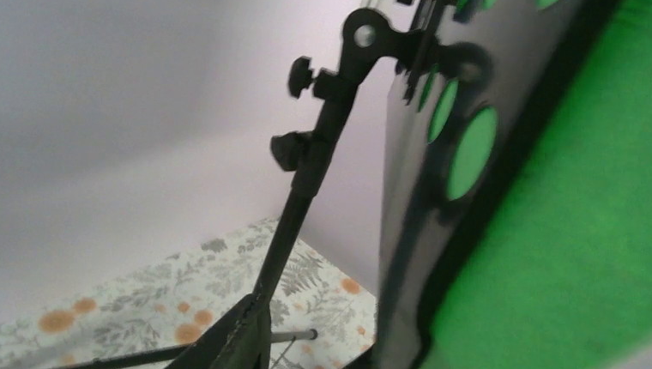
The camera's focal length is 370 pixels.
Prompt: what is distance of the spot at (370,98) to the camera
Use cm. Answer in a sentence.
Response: Along the camera's viewing axis, the spot at (370,98) is 82 centimeters out.

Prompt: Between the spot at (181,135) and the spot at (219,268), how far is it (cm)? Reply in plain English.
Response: Straight-line distance, the spot at (219,268) to the spot at (181,135): 29 centimeters.

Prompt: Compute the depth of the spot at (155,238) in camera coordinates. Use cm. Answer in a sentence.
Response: From the lens, the spot at (155,238) is about 66 centimeters away.

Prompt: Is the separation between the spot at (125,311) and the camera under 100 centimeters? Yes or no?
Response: yes

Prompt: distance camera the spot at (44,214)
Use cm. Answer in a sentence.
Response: The spot at (44,214) sits 47 centimeters from the camera.

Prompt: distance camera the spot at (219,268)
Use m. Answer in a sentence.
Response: Along the camera's viewing axis, the spot at (219,268) is 0.74 meters out.

